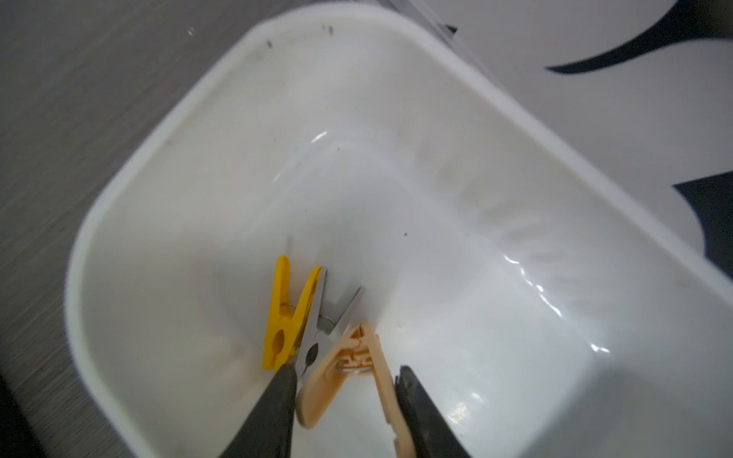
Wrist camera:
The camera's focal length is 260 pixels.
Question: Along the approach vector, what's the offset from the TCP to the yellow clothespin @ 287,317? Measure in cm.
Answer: 4.0 cm

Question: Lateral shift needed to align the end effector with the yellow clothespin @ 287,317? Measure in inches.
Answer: left by 1.4 in

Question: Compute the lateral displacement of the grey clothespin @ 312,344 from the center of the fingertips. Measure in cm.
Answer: left by 2.2 cm

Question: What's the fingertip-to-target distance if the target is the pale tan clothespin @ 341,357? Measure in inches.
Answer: 1.1 in

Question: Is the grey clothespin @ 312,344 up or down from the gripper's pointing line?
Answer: down

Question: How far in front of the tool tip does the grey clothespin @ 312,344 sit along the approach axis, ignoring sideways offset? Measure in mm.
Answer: 33 mm

